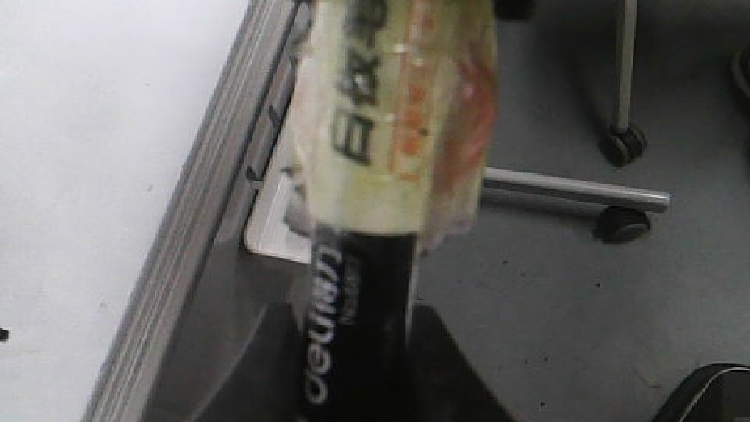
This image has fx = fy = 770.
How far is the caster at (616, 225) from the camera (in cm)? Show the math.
Physical size: about 7.0 cm
Edges: (596, 225), (650, 225)
Apparent size = 650 - 596 = 54 px
Depth = focal length * physical size / apparent size = 770 * 7.0 / 54 = 99.8 cm
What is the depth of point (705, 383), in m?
0.868
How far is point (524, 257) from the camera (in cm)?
108.8
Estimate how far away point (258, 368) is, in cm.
9.1
